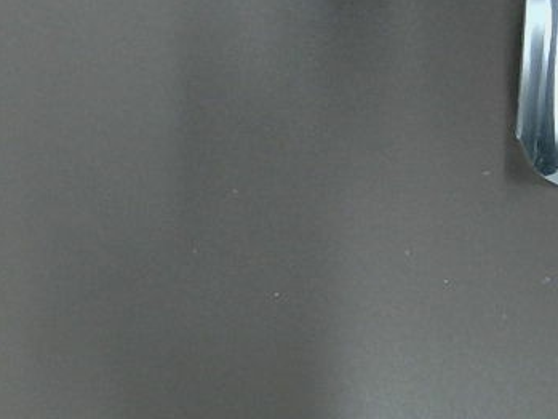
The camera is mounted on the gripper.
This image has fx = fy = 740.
> For this image, determine the depth of pixel (416, 152). (in m) Answer in a sentence.
It's about 0.286 m away.
> Need depth of pixel (413, 181) from the camera. (in m) Tell me briefly.
Looks like 0.287 m.
> Does pixel (77, 135) fall at a range of less than 0.1 m from the camera? Yes or no?
no
> Check whether the distance from the camera to pixel (224, 349) is below 0.19 m. Yes or no?
no
> quick q: pixel (208, 267) under 0.39 m from the cam? Yes or no?
yes
> Guess how far pixel (258, 234) is from the lens. (in m) Tell me briefly.
Close to 0.296 m.
